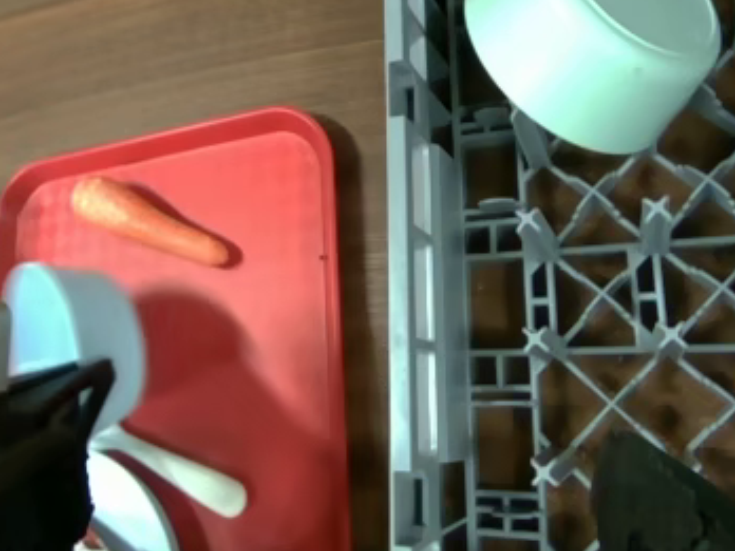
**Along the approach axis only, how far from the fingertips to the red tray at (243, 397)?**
27.2 centimeters along the approach axis.

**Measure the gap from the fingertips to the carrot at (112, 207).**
40.8 centimeters in a straight line.

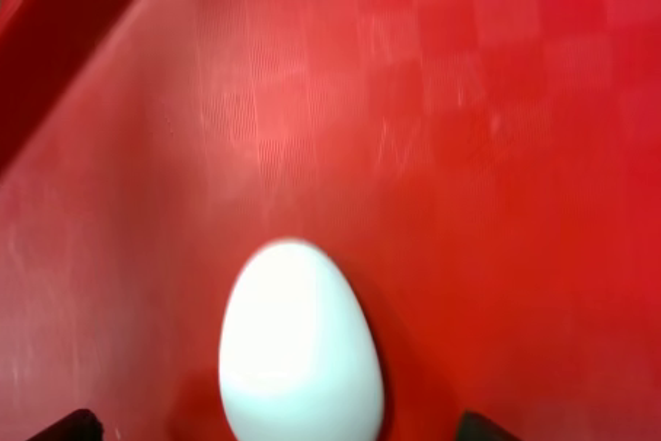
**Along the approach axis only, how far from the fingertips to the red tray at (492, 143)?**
3.2 centimeters along the approach axis.

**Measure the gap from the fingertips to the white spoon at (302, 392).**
1.0 centimeters in a straight line.

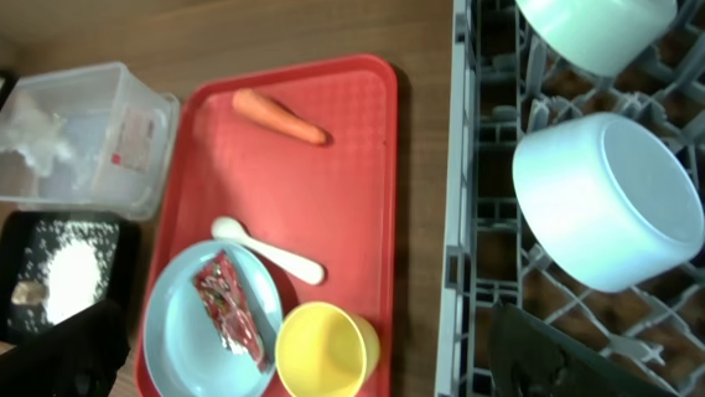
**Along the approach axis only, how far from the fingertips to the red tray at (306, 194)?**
32.7 centimeters along the approach axis.

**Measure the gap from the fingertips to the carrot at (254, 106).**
40.2 centimeters in a straight line.

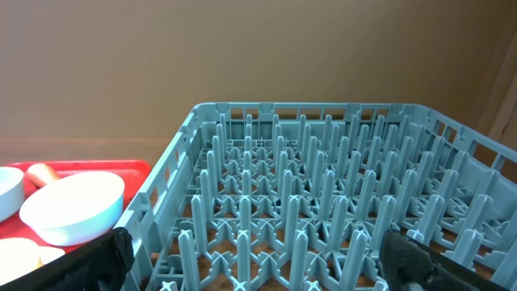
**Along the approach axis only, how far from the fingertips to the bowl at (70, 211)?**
20.3 centimeters along the approach axis.

